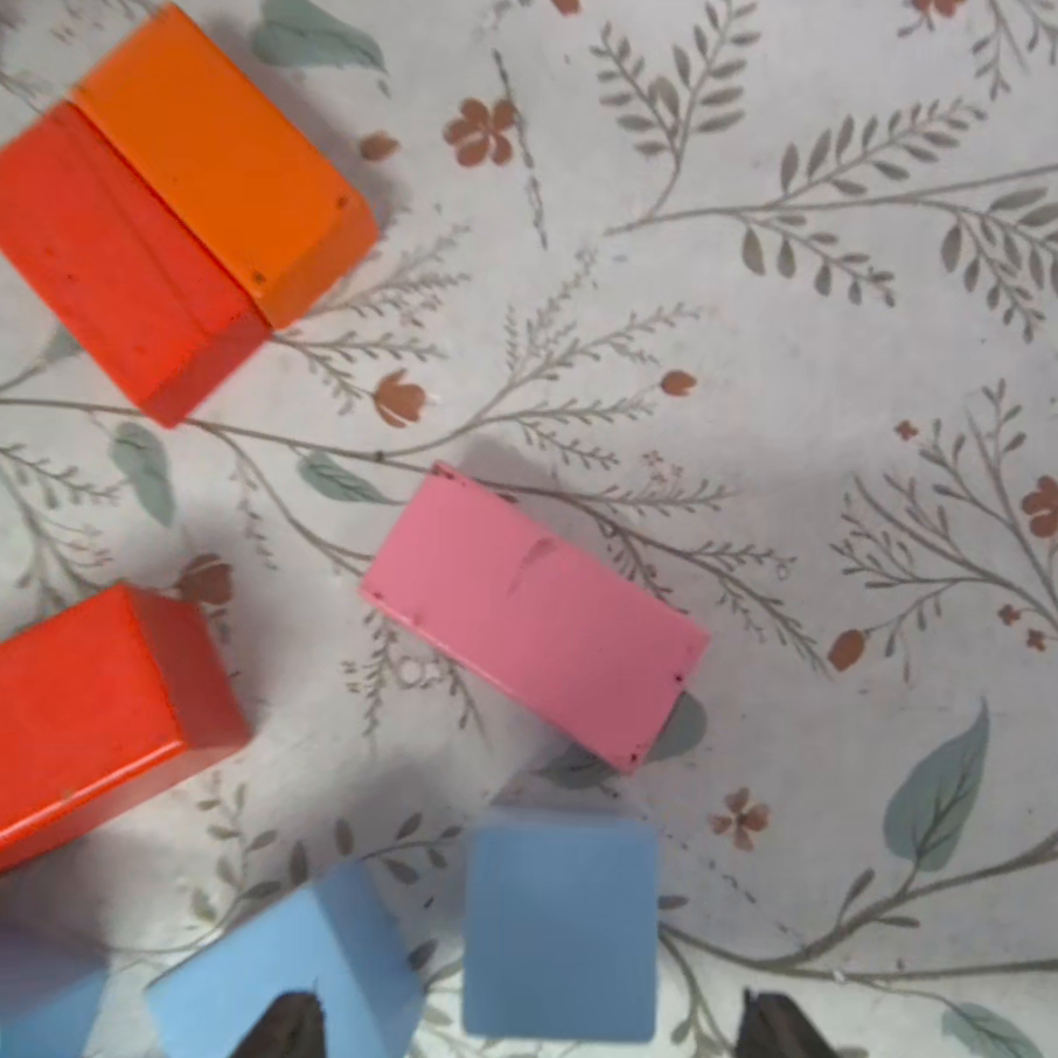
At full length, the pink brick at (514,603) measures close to 0.06 m.
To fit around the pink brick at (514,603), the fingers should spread 0.03 m.
